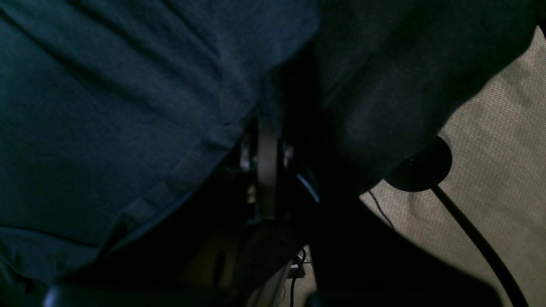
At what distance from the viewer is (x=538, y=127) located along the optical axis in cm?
62.3

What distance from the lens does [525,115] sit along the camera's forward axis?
62.3cm

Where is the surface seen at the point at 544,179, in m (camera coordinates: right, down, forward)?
(0.773, 0.073, 0.653)

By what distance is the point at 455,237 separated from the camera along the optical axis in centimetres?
71.3

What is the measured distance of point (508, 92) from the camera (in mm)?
620

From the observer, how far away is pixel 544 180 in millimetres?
653

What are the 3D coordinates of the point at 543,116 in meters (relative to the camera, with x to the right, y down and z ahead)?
(0.725, -0.102, 0.614)

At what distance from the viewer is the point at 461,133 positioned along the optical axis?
26.54 inches

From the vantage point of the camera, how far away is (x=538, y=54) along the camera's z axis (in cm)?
57.8

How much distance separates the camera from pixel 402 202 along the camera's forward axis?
72.9cm

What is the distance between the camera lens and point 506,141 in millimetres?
652
